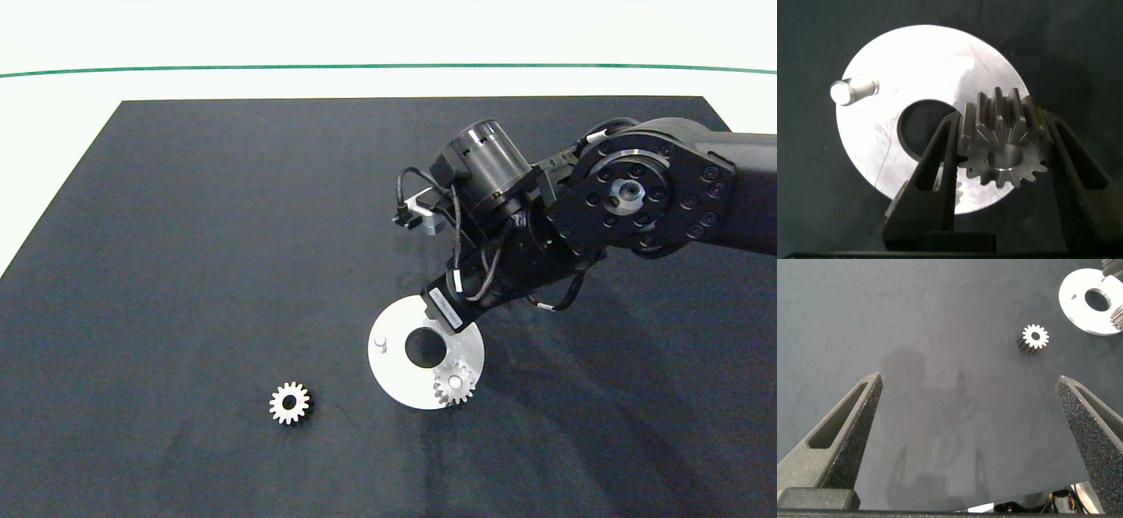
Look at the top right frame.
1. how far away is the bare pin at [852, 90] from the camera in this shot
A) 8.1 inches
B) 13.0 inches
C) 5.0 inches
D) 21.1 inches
C
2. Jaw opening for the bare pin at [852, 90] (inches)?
0.5 inches.
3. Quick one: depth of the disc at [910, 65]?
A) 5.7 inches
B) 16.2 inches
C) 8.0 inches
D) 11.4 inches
A
